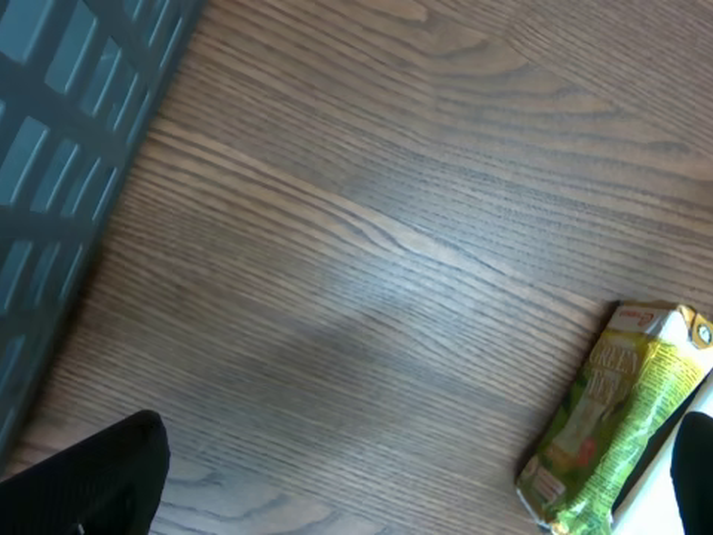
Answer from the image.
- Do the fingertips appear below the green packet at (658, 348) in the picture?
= yes
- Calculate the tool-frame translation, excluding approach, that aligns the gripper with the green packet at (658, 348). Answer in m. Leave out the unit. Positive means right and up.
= [+0.125, -0.071]
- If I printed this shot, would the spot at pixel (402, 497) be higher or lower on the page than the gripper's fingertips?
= lower
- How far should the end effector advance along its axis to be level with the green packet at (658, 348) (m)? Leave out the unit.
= 0.130
